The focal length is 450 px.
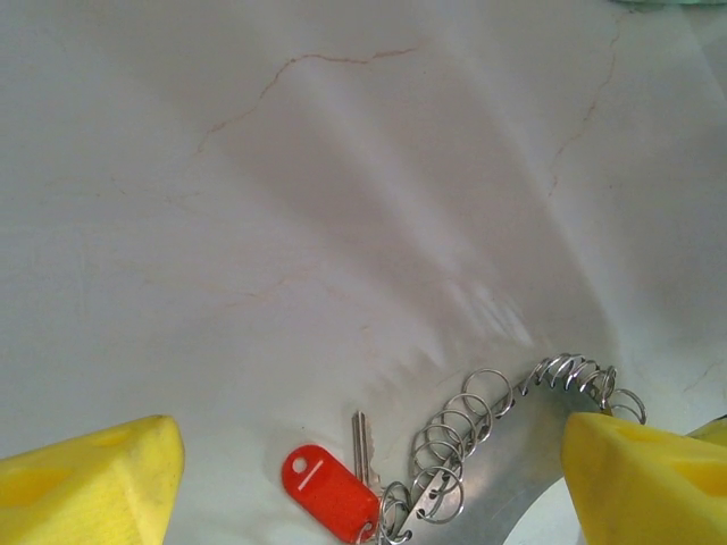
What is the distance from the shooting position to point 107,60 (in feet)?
0.591

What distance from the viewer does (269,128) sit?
200mm

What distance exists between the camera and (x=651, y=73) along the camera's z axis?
30.1cm

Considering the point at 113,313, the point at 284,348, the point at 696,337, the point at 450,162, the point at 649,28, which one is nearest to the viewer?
the point at 113,313

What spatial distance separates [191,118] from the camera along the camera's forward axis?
189mm

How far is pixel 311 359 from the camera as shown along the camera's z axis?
19.2 cm

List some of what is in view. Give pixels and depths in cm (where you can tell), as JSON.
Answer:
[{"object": "red key", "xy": [329, 494], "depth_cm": 18.2}, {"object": "keyring", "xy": [501, 453]}]

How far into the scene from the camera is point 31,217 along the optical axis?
163 mm

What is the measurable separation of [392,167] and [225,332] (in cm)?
11.0

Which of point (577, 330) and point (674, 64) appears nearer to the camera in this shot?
point (577, 330)

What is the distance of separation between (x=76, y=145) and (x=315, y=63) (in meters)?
0.110

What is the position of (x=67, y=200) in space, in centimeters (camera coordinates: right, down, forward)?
(-11.2, -2.7, 16.8)

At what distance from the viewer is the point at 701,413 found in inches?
10.62

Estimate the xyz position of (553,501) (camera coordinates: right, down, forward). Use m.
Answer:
(0.096, 0.116, 0.224)

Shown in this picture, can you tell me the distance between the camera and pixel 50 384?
0.157 meters

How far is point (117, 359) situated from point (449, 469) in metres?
0.150

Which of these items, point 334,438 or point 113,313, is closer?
point 113,313

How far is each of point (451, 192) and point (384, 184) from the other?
0.123ft
